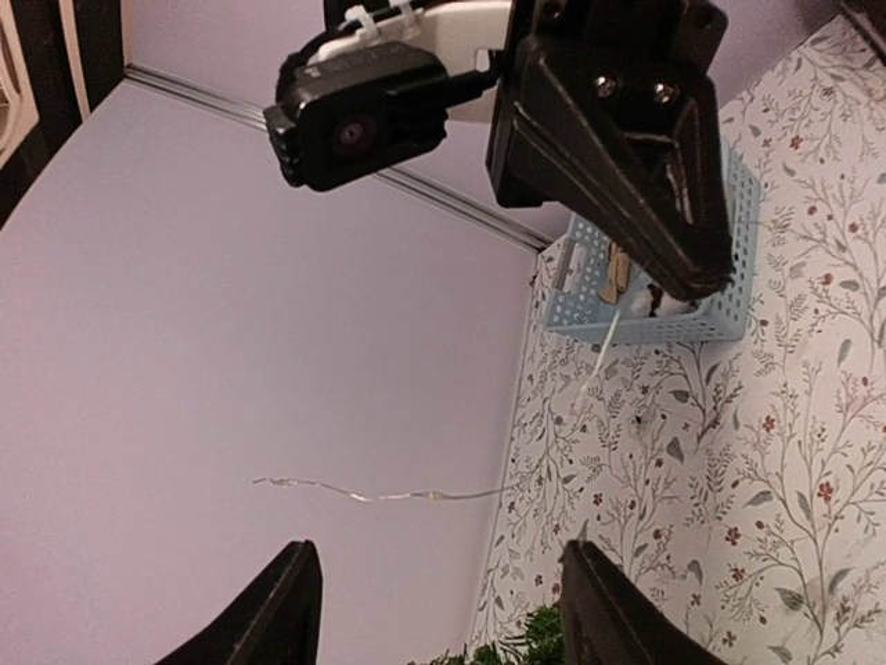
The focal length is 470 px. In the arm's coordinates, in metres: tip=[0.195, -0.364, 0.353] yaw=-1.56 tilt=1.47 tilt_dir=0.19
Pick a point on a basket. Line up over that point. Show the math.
Basket: at (724, 311)
Where the gripper would land: (870, 593)
Error right in the image ≈ 0.021 m, ignoring height (the point only appears left of the landing spot because of the viewpoint)
Error up in the image ≈ 0.278 m
Image right, in the arm's axes = (cos(yaw), sin(yaw)) = (cos(-1.56), sin(-1.56)) = (0.011, -1.000)
Image up, in the arm's axes = (-sin(yaw), cos(yaw)) = (1.000, 0.011)
Move = error right × image right + error up × image up = 0.021 × (0.011, -1.000) + 0.278 × (1.000, 0.011) = (0.278, -0.018) m
Target = tip + move = (0.195, -0.364) + (0.278, -0.018) = (0.473, -0.382) m
Distance to move = √(0.278² + (-0.018)²) = 0.279 m
Lined up before moving (within 0.02 m)? 0.279 ≥ 0.02, so no
